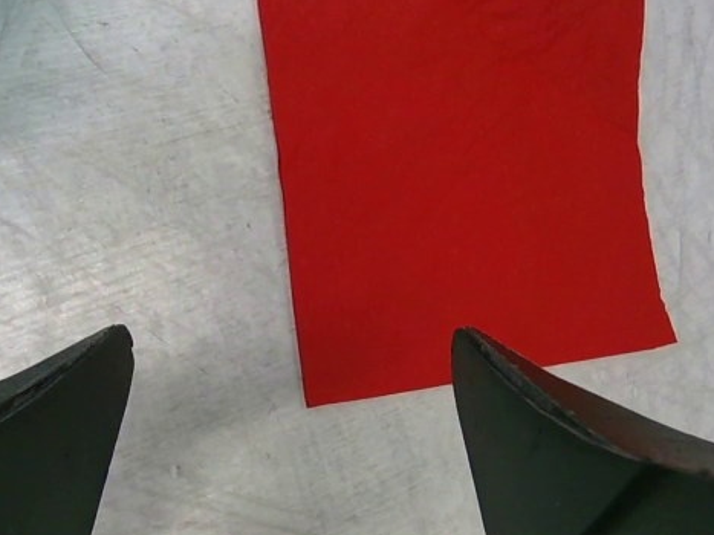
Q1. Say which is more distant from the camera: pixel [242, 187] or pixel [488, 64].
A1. pixel [488, 64]

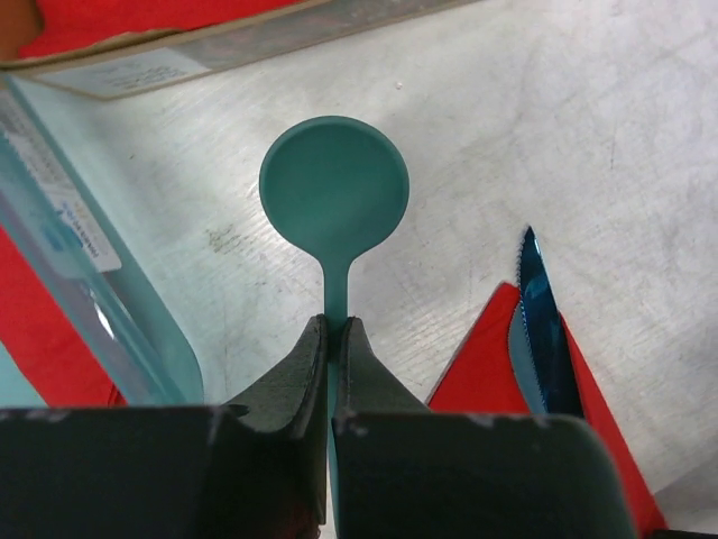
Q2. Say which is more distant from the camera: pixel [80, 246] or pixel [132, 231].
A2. pixel [132, 231]

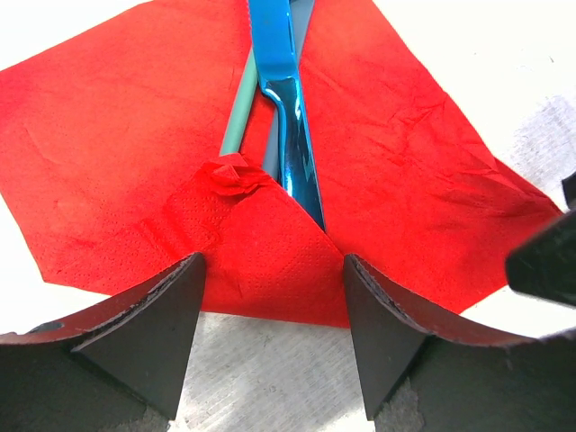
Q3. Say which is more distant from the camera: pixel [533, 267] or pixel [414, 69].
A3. pixel [414, 69]

